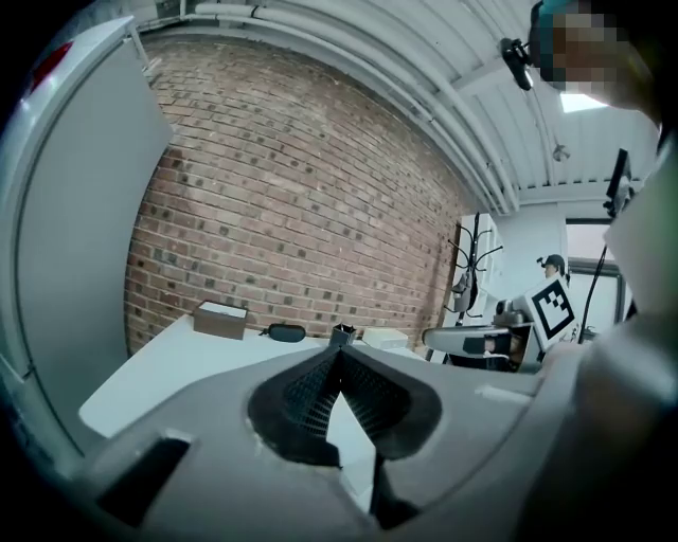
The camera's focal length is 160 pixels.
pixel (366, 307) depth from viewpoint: 0.936 meters
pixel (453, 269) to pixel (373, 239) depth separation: 0.468 meters
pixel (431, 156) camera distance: 1.160 meters
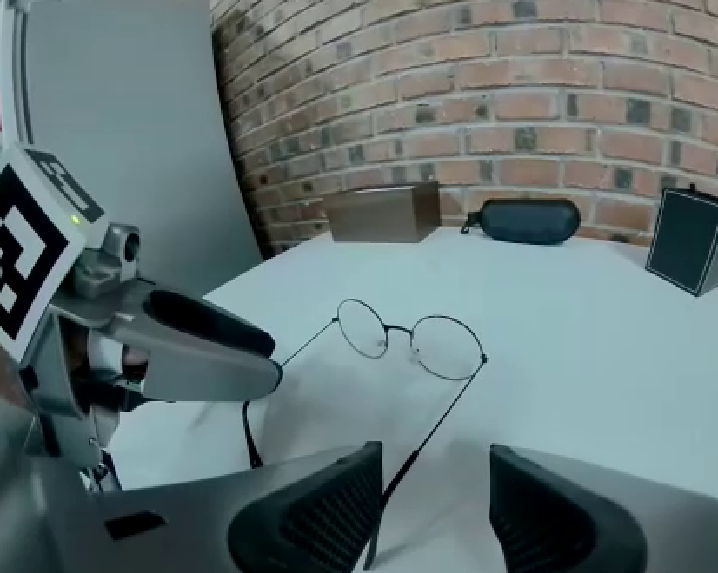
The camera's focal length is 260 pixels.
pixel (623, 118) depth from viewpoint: 0.251 meters
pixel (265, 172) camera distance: 0.785 meters
